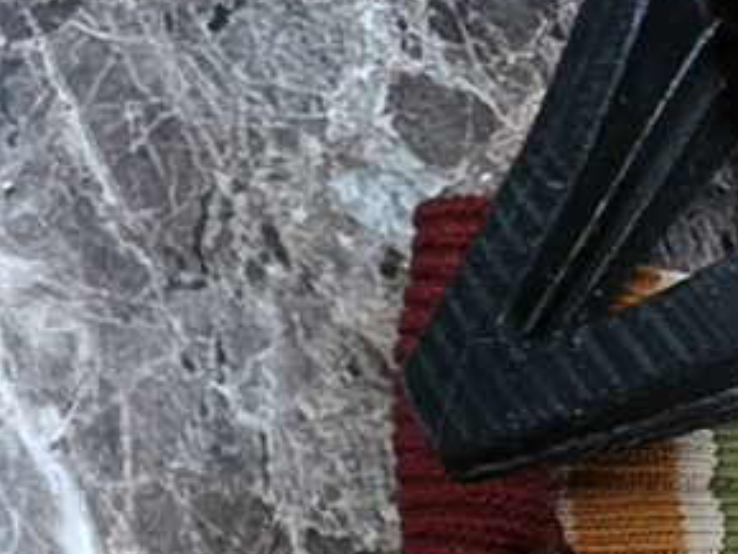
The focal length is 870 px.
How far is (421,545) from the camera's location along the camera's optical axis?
9.6cm

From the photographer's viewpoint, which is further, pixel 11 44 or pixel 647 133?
pixel 11 44

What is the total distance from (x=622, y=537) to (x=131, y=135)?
0.086 metres

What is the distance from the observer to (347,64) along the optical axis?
131 mm

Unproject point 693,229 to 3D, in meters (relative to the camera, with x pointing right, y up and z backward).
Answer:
(0.052, 0.007, -0.132)

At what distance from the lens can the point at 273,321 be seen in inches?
4.55

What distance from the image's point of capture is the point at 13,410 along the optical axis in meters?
0.105

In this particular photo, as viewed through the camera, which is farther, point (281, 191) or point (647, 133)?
point (281, 191)

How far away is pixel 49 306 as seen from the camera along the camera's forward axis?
11.0cm

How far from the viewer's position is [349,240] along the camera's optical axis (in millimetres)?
122

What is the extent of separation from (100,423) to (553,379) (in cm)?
5.7

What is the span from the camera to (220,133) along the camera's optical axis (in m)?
0.123

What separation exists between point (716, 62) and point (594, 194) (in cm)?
2.4

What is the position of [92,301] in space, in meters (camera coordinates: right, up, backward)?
(-0.036, -0.004, -0.112)

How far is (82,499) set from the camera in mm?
103

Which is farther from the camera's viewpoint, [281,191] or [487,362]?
[281,191]

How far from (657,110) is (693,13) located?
1.2 centimetres

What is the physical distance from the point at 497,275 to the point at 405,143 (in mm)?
40

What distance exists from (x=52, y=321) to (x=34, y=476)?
0.067ft

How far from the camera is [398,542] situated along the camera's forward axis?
109 mm

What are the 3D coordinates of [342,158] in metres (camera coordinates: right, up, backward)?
(-0.004, 0.017, -0.126)
